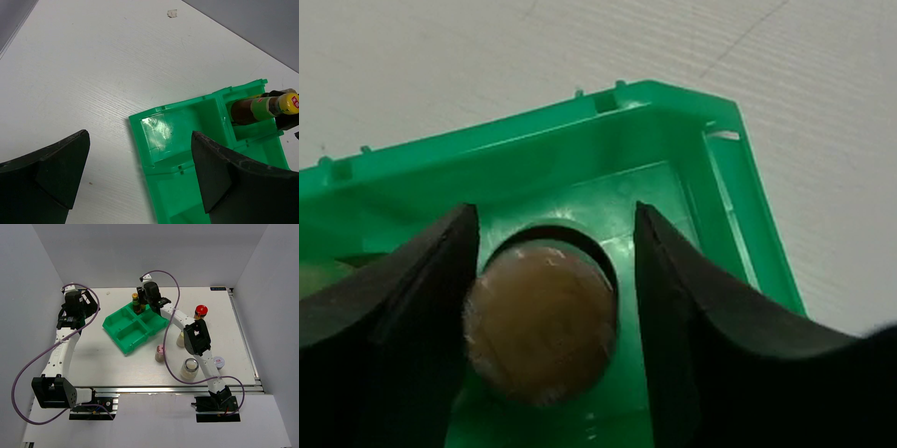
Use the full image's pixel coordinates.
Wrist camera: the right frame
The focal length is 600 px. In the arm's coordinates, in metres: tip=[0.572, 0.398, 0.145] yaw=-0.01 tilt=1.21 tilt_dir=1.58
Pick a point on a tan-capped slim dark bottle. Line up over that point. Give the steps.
Tan-capped slim dark bottle: pixel (542, 320)
Where the gripper would land: (576, 274)
Error right in the image: about 0.001 m
Error up in the image: about -0.026 m
Image right, in the arm's axes = (cos(yaw), sin(yaw)) = (cos(-0.01), sin(-0.01)) = (1.000, -0.010)
Image up, in the arm's axes = (-sin(yaw), cos(yaw)) = (0.010, 1.000)
Move = error right * image right + error up * image up = 0.001 * (1.000, -0.010) + (-0.026) * (0.010, 1.000) = (0.001, -0.026) m
New position = tip + move = (0.572, 0.398) + (0.001, -0.026) = (0.573, 0.372) m
Distance to move = sqrt(0.001^2 + (-0.026)^2) = 0.026 m
Lined up already (within 0.02 m)? 0.026 >= 0.02, so no
